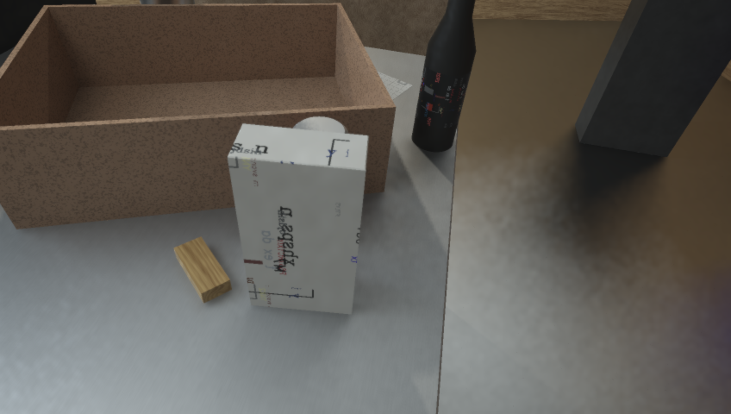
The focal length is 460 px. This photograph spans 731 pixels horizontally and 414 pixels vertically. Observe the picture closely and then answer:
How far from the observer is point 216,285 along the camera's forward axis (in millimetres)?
429

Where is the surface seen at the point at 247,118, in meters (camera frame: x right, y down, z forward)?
(-0.117, -0.088, 0.454)

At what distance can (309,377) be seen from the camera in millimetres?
386

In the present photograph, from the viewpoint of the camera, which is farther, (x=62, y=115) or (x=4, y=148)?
(x=62, y=115)

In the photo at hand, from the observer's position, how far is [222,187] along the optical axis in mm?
505

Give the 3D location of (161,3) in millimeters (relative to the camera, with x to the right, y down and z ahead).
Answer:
(-317, -317, 714)

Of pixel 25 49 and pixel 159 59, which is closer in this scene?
pixel 25 49

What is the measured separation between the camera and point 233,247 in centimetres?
48.4

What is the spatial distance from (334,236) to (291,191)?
0.176ft

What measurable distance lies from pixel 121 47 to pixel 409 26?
2.035 feet

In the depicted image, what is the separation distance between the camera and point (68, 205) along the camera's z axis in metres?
0.474

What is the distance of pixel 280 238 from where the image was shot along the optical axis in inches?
14.46

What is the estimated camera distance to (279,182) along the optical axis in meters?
0.327

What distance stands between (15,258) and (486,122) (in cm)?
232.3

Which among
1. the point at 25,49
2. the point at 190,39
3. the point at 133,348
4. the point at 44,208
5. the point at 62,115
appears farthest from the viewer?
the point at 190,39

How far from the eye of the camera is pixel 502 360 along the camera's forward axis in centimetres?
145.1

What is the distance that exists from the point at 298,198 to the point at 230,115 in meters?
0.164
